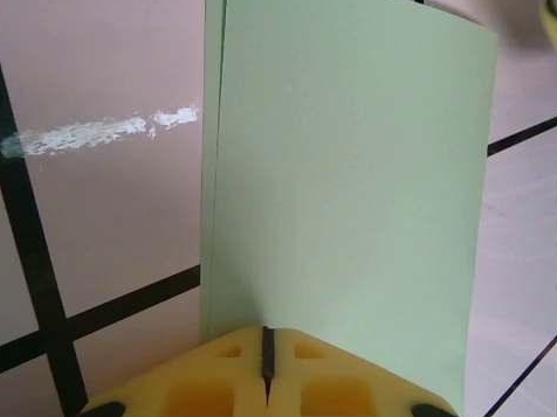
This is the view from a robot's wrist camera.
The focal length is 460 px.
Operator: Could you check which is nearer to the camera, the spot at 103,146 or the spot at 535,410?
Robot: spot at 103,146
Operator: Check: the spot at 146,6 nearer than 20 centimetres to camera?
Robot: yes
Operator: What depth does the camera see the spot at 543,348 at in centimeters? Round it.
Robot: 21
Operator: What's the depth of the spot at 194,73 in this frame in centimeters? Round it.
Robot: 8
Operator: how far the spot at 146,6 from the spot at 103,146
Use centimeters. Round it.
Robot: 2
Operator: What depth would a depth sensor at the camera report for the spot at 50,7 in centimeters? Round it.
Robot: 6
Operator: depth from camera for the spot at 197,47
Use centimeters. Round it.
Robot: 8
